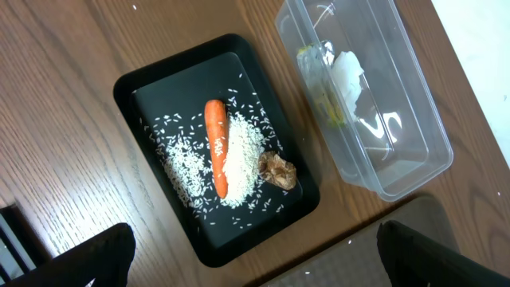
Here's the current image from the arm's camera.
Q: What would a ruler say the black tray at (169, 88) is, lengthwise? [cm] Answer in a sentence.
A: The longest visible dimension of the black tray at (169, 88) is 28cm.
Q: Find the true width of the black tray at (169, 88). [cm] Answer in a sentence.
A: The real-world width of the black tray at (169, 88) is close to 20cm.
